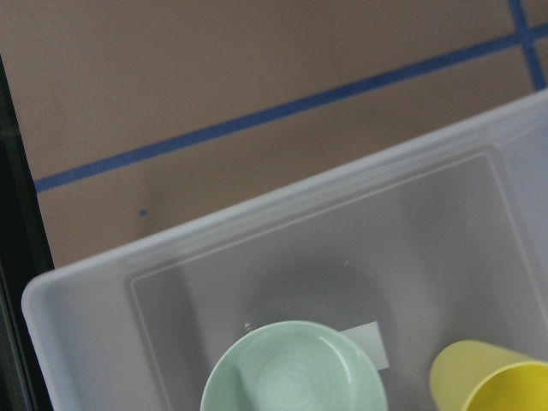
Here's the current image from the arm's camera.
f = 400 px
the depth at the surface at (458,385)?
23.5 cm

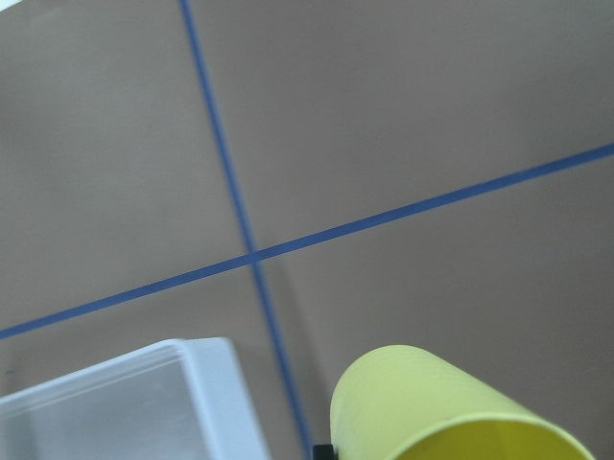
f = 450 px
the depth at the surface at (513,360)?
38.2 cm

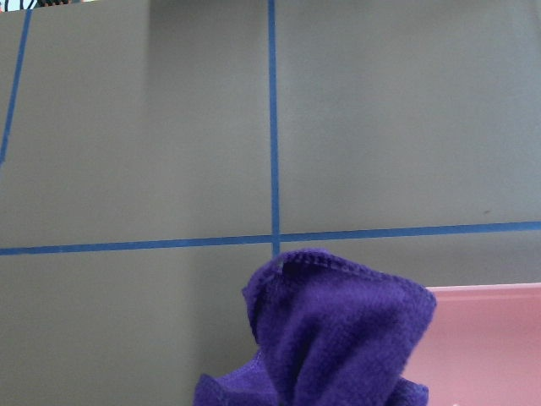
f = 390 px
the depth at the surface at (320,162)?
52.0 cm

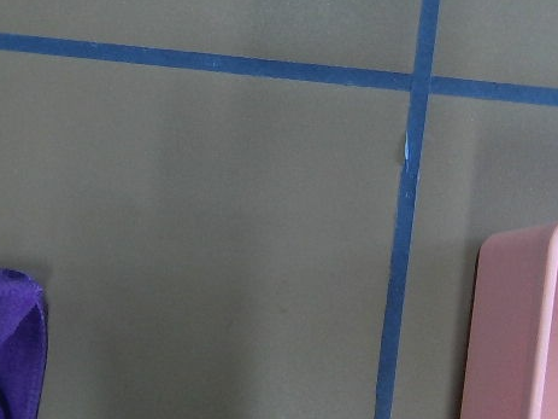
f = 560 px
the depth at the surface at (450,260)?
32.6 cm

